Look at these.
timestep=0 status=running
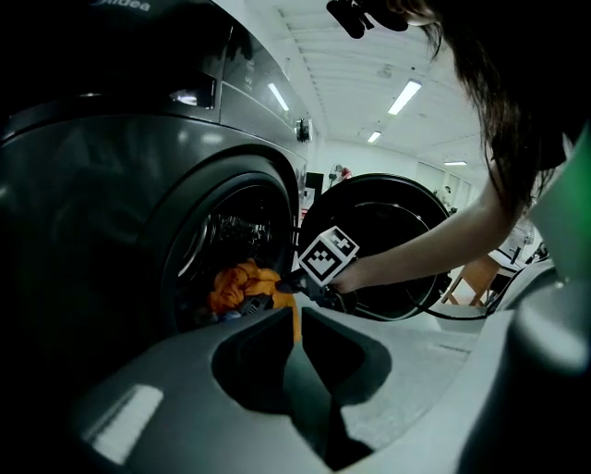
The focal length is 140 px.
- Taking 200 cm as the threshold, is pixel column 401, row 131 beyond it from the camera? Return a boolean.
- true
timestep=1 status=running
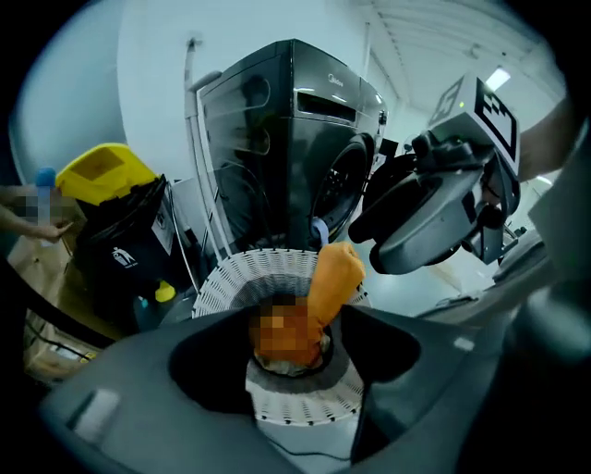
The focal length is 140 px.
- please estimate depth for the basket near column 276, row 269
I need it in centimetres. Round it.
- 44 cm
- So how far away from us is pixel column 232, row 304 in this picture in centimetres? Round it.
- 38 cm
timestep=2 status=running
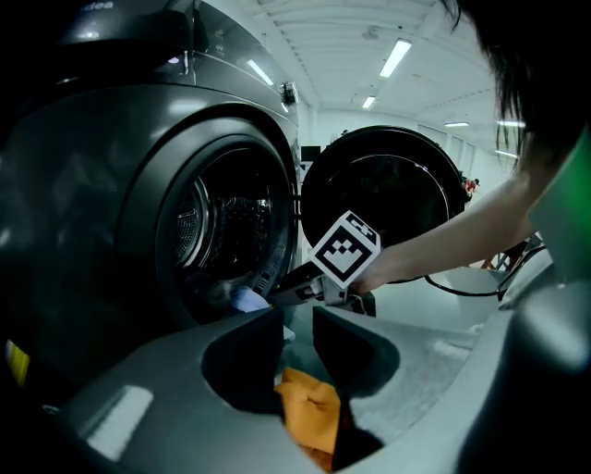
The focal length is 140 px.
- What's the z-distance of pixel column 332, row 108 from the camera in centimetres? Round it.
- 376 cm
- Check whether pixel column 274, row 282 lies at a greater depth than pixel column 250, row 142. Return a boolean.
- true
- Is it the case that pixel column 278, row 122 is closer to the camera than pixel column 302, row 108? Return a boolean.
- true
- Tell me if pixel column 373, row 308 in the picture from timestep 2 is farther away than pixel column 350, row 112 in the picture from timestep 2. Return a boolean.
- false
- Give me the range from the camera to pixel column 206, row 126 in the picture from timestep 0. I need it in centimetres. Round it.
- 8 cm
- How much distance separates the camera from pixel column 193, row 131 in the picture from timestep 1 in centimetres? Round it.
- 24 cm
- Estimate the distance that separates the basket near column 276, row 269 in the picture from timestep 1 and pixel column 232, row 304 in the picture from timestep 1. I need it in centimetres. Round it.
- 18 cm
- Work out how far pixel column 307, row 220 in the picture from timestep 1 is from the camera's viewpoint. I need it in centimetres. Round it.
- 40 cm
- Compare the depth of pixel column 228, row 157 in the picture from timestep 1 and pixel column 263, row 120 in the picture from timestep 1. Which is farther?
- pixel column 228, row 157 in the picture from timestep 1
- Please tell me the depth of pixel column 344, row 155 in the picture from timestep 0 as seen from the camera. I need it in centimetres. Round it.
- 452 cm
